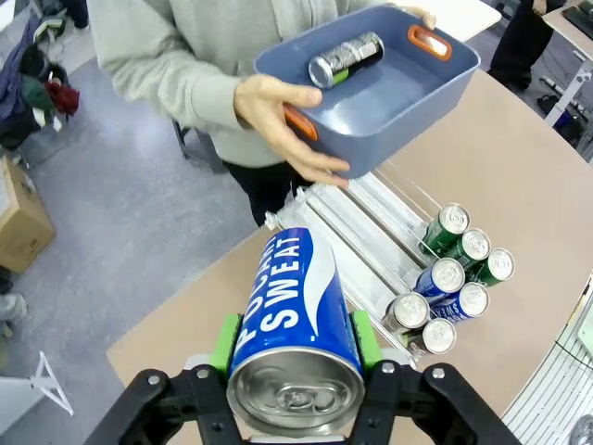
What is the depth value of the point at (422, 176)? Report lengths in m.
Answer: Looks like 0.667 meters.
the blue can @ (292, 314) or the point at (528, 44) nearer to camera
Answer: The blue can @ (292, 314) sits closer.
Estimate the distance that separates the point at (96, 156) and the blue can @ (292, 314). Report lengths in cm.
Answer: Best guess: 220.6 centimeters.
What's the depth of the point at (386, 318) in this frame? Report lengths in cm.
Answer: Roughly 49.5 centimeters from the viewpoint.
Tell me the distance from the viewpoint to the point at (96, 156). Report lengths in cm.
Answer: The camera is 183.8 centimeters from the point at (96, 156).
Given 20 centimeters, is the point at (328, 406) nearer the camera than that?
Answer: yes
